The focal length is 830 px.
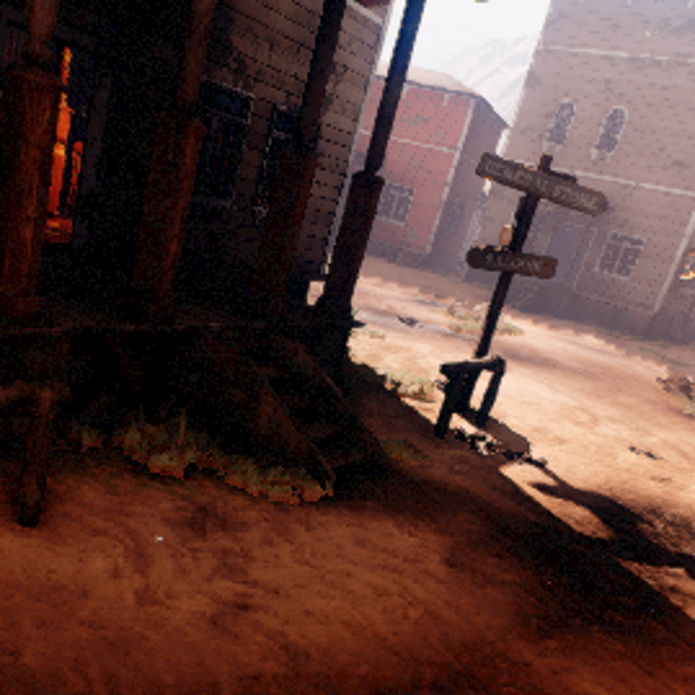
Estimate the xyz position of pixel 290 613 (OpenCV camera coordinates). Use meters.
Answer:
(-0.34, 1.63, 4.87)

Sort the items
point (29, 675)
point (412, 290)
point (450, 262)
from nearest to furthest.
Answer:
1. point (29, 675)
2. point (412, 290)
3. point (450, 262)

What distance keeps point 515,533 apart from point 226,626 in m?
3.80

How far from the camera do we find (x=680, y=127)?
33.1m

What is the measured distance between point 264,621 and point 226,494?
194cm

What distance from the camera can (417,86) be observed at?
3799 centimetres

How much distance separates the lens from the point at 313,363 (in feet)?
28.4

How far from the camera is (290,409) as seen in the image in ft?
26.3

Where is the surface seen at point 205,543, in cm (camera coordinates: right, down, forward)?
(-98, 135, 549)

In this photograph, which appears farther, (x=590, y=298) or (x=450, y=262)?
(x=450, y=262)

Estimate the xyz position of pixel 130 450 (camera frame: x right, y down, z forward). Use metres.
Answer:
(-1.85, 0.88, 6.84)

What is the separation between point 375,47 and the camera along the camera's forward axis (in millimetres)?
15279

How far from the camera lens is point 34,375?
6325mm

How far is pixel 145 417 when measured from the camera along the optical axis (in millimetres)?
7631

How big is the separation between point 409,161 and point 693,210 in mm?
11420

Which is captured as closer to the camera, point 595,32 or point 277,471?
point 277,471

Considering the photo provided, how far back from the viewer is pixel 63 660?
3.73 metres

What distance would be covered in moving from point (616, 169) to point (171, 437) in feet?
98.8

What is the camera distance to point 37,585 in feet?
14.2

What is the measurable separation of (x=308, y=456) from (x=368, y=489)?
2.35 feet

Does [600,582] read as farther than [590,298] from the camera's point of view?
No

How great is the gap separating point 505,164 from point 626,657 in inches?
286

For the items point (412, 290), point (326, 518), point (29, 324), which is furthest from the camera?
point (412, 290)
